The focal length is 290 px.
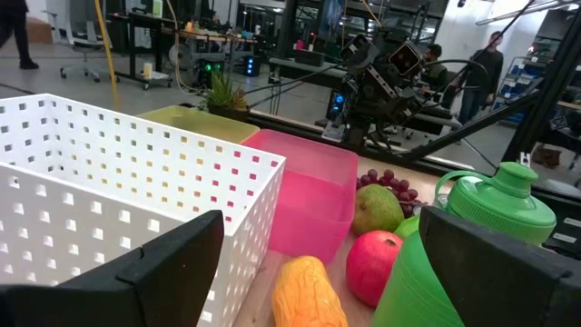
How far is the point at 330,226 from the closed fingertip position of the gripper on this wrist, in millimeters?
212

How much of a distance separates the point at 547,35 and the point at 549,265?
5.470 meters

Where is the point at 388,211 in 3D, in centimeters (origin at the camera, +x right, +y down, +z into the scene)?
(12.2, 5.7, 37.5)

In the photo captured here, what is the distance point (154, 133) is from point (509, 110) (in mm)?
705

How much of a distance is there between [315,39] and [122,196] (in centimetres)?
106.3

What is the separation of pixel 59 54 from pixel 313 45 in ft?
17.361

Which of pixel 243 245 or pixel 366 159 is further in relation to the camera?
pixel 366 159

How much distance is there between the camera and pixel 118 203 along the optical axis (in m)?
0.169

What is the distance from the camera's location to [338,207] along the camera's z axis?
18.66 inches

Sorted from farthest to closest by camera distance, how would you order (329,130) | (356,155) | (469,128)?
(329,130)
(469,128)
(356,155)

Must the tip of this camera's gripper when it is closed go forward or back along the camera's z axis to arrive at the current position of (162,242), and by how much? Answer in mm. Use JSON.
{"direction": "back", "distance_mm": 32}

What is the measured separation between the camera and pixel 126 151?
12.87 inches

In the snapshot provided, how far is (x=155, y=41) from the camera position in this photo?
4.151 m

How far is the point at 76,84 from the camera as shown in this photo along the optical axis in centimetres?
363.8

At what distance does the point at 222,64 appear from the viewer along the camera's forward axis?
478.3cm

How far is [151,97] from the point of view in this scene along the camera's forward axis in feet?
12.111

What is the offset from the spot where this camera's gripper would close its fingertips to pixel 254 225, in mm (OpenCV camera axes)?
(-39, 25, 112)

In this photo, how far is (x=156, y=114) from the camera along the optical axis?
0.528m

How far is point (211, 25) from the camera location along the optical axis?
4477 millimetres

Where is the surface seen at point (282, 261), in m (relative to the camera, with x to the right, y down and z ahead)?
(-0.012, 0.107, 0.334)

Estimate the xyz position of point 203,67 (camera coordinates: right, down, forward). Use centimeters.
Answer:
(-139.9, -155.2, 459.7)

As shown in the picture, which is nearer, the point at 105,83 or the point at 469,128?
the point at 469,128

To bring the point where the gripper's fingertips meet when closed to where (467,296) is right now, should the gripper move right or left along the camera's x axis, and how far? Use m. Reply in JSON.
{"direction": "right", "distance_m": 0.039}

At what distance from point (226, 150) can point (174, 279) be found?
0.237m

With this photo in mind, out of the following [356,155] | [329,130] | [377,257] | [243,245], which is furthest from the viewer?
[329,130]

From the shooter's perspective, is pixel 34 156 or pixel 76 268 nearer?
pixel 76 268

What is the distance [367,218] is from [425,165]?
0.402m
